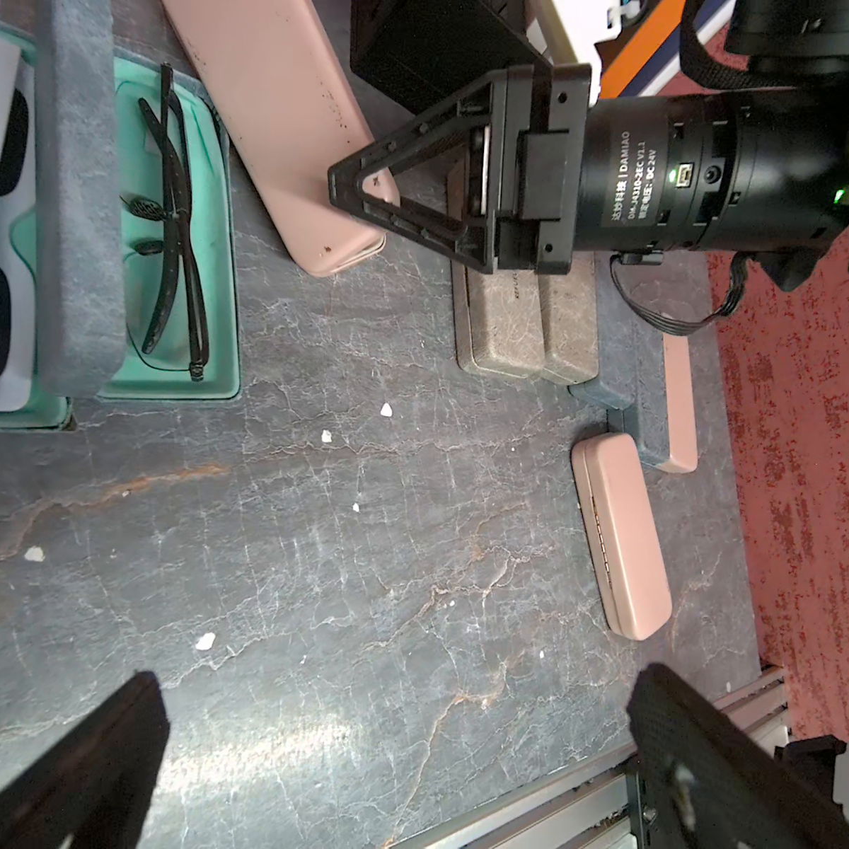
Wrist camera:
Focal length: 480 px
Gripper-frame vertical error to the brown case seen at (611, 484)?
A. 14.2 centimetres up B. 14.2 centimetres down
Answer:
B. 14.2 centimetres down
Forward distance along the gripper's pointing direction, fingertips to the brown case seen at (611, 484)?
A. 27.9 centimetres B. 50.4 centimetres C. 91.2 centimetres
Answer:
A. 27.9 centimetres
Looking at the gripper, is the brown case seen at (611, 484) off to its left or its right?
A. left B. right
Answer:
B. right
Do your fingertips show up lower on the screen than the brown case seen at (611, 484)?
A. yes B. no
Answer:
A. yes
